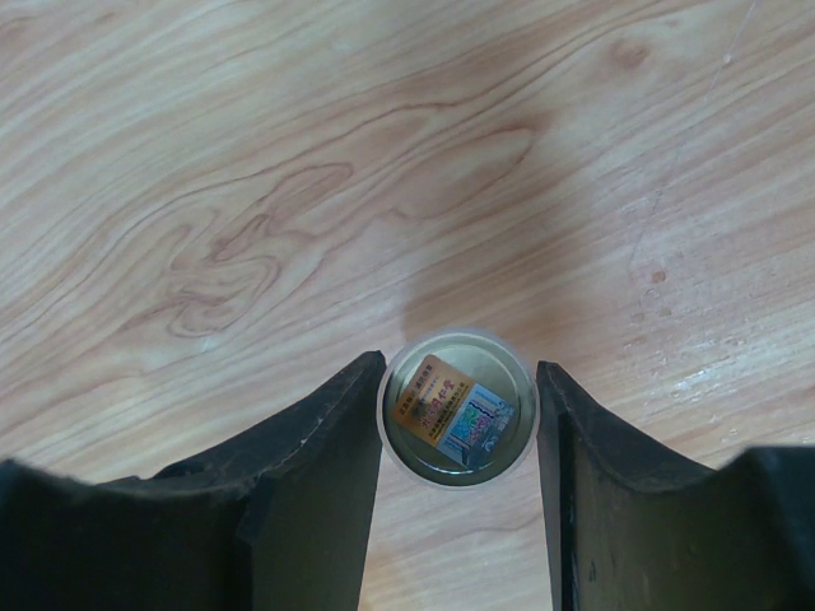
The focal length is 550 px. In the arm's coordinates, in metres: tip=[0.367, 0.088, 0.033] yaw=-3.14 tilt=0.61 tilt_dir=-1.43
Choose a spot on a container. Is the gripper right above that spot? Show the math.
Container: at (459, 397)
Spot straight below the gripper: (460, 368)
Gap right in the picture: about 0.002 m
Gap up in the picture: about 0.000 m
Picture right, in the arm's axes = (cos(yaw), sin(yaw)) = (cos(-3.14), sin(-3.14)) = (-1.000, -0.002)
Picture up, in the arm's axes = (-sin(yaw), cos(yaw)) = (0.002, -1.000)
Move = gap right * picture right + gap up * picture up = 0.002 * (-1.000, -0.002) + 0.000 * (0.002, -1.000) = (-0.002, 0.000) m
New position = tip + move = (0.367, 0.088) + (-0.002, 0.000) = (0.365, 0.088) m
Length of the move = sqrt((-0.002)^2 + 0.000^2) = 0.002 m
Lined up (within 0.02 m)? 0.002 < 0.02, so yes
